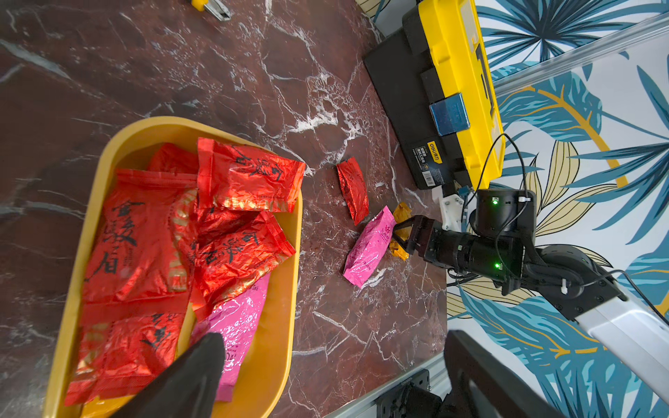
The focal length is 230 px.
Before grasping the storage box located at (129, 151), what lateral and vertical alignment move is needed? [m] Round it.
Answer: Roughly 0.16 m left and 0.04 m up.
how far ahead along the gripper direction is the storage box located at (129, 151)
[m] Round it.
Answer: Something like 0.11 m.
